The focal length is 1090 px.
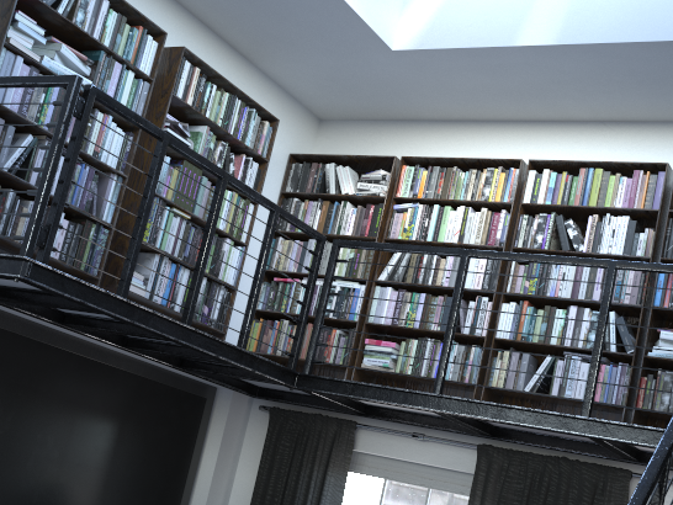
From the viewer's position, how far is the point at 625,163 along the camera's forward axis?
6.49 m

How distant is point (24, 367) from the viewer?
595 cm

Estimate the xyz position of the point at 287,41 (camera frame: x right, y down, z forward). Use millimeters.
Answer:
(-303, -1312, 6846)

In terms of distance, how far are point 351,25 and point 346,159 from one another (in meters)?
1.34

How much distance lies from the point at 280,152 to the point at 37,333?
7.82 ft

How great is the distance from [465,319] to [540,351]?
1.63 ft

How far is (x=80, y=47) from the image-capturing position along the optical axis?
584 centimetres

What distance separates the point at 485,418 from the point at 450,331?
0.54m

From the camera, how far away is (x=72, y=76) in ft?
15.6

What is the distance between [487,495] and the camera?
642cm

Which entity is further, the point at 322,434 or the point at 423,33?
the point at 322,434

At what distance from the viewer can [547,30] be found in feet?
20.2

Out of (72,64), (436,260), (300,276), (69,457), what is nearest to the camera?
(72,64)

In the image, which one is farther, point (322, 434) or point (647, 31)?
point (322, 434)

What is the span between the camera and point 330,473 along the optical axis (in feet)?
23.1

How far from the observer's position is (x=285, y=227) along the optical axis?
760cm

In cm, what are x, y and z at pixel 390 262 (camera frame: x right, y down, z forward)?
(35, 7, 710)

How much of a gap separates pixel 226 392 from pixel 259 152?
1.67 meters

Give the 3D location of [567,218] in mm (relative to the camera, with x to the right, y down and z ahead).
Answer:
(1433, -208, 6805)

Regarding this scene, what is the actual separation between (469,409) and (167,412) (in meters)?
2.18

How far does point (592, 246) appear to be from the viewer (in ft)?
21.1

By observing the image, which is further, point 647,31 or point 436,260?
point 436,260

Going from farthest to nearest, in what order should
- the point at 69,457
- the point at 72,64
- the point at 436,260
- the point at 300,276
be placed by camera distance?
the point at 300,276
the point at 436,260
the point at 69,457
the point at 72,64
